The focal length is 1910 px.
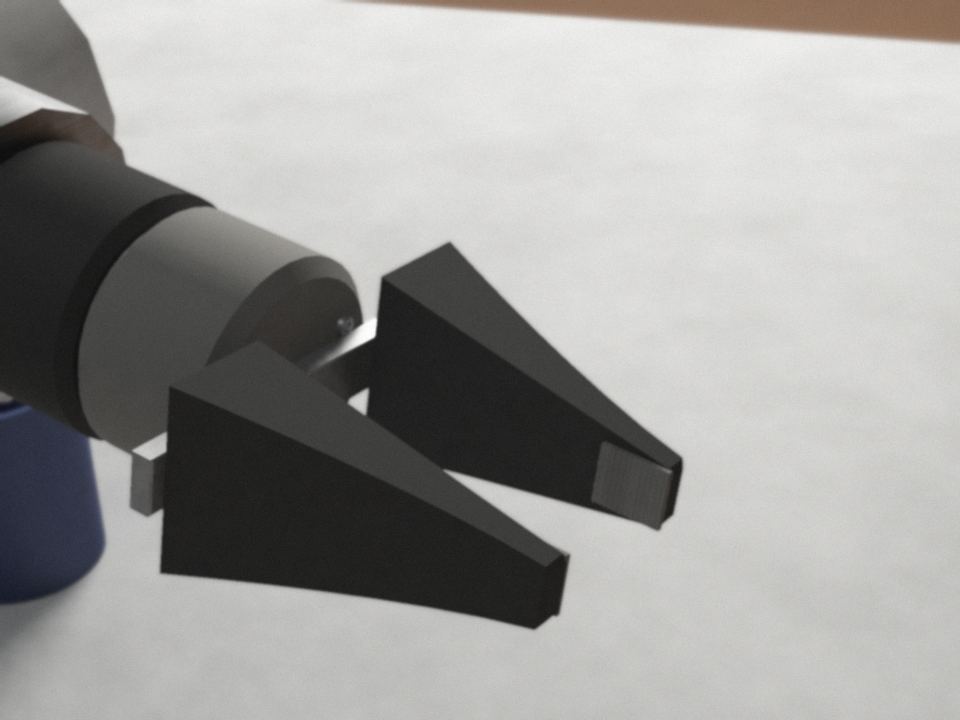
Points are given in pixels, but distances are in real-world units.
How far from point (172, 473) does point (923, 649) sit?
0.37 meters

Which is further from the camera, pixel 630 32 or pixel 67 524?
pixel 630 32

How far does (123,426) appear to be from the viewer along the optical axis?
1.387ft

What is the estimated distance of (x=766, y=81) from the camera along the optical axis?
1133 millimetres

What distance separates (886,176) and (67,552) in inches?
19.80

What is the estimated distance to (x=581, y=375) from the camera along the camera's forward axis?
1.391 ft

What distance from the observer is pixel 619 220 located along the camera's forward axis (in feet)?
3.22

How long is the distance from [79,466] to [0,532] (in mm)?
38

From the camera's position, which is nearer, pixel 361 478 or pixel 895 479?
pixel 361 478

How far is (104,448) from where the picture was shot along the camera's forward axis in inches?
32.02

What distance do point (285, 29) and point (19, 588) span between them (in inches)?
23.64

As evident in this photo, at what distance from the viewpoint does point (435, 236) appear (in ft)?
3.19

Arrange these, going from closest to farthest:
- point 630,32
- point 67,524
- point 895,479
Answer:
point 67,524
point 895,479
point 630,32

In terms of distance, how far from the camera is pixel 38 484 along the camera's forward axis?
702 millimetres

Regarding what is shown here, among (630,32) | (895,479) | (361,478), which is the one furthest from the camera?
(630,32)

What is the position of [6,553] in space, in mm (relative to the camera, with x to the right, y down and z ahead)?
(-176, 72, 710)

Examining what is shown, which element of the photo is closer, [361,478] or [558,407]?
[361,478]

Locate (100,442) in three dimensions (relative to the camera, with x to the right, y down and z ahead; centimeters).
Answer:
(-16.3, 3.5, 81.8)

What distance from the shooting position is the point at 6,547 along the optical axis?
2.325 ft

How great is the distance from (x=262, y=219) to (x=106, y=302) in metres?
0.58

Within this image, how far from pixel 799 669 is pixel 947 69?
56.9 cm

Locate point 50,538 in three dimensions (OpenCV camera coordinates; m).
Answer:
(-0.161, 0.067, 0.715)

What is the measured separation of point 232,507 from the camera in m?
0.39
